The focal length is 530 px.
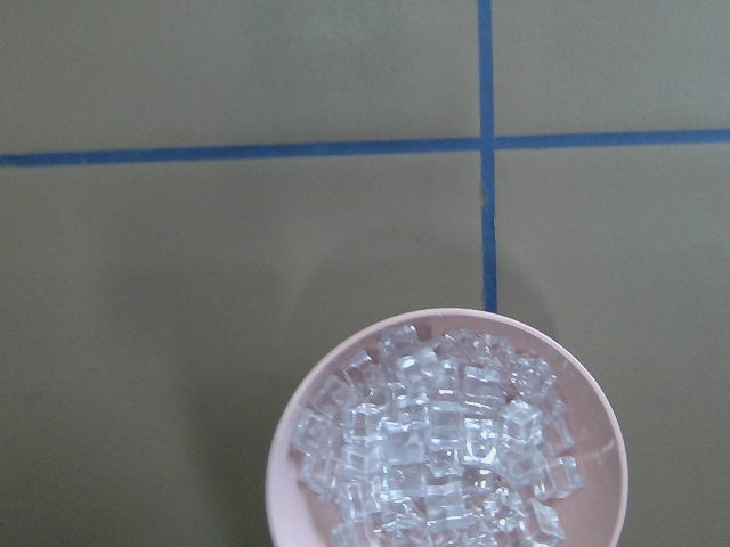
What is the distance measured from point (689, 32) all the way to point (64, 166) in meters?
0.464

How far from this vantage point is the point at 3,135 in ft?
1.240

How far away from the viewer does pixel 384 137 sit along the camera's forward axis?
38.2 centimetres

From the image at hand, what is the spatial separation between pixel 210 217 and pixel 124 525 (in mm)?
238

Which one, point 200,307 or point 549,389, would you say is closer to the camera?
point 549,389

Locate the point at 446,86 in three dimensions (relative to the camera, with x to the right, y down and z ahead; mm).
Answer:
(58, -134, 381)

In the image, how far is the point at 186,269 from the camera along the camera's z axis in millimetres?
384

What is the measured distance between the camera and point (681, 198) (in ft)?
1.269

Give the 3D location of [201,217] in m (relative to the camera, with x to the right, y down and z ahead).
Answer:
(-0.120, -0.040, 0.382)

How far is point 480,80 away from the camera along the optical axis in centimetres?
38.1

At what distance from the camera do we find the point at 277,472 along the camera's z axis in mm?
299

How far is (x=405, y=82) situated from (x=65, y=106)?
0.245 meters

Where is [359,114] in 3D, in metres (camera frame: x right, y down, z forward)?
(-0.005, -0.114, 0.381)

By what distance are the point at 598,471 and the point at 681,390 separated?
0.124 metres

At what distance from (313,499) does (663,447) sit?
10.35 inches

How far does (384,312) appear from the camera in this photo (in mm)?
386

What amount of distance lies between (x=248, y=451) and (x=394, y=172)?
0.232 metres

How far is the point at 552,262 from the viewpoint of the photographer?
387 mm

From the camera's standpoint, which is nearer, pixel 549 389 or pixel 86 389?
pixel 549 389

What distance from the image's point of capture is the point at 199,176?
1.251ft
